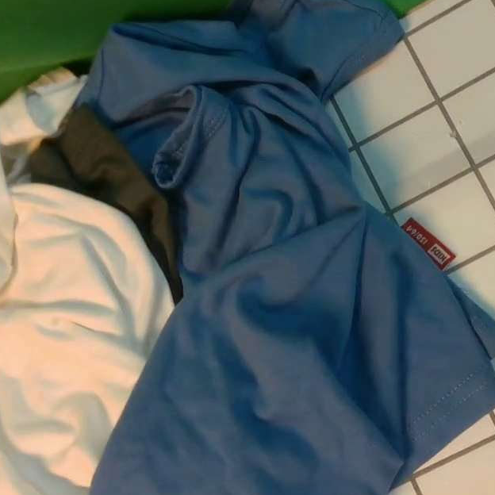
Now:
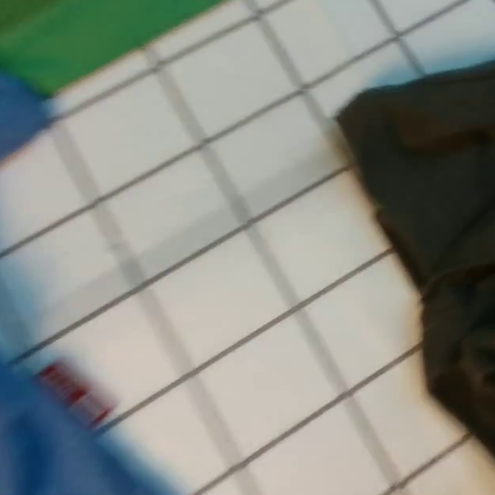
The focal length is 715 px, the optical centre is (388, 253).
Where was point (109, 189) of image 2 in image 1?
[451, 89]
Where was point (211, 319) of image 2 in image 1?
out of view
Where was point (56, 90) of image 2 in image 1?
[410, 10]
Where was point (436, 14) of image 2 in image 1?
out of view
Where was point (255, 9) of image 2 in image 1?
out of view
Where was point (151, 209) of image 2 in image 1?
[484, 105]
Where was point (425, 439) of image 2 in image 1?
out of view
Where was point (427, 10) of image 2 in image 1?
out of view
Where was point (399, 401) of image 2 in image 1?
out of view
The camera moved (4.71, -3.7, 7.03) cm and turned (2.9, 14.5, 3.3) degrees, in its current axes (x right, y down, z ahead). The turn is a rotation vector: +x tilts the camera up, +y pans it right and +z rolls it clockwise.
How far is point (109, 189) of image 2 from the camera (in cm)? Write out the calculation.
Match in image 1: (451, 89)
Lens distortion: small
With the camera's turn undone = (451, 89) rotated by (-2.9, -14.5, -3.3) degrees = (261, 127)
Disparity in x = 261 - 109 = 152 px
Pixels from centre = 261 - 388 = -127 px
Depth = (focal length * move right - pixels from centre * move ahead) / disparity = (715 * 4.71 - (-127) * 7.03) / 152 = (3367.65 - (-892.81)) / 152 = 4260.46 / 152 = 28.0 cm
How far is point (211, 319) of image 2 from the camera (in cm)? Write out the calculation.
Match in image 1: out of view, so can't triangulate
Depth by eye ~ 27.5 cm
